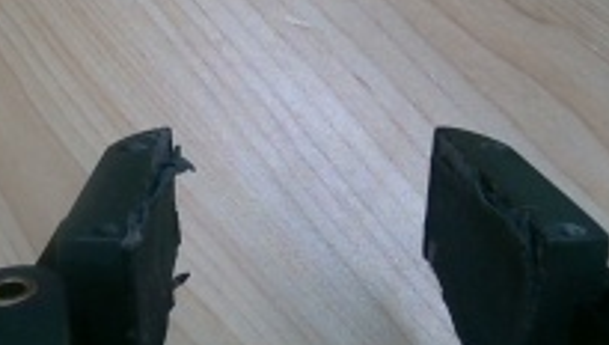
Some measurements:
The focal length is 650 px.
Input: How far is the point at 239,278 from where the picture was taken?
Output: 0.149 metres
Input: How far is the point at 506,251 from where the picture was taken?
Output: 0.081 metres
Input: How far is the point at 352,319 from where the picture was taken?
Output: 0.144 metres
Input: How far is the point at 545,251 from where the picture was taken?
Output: 0.074 metres
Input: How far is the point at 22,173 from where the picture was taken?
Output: 0.163 metres
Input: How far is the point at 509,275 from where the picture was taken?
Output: 0.080 metres
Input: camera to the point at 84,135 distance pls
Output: 0.167 metres
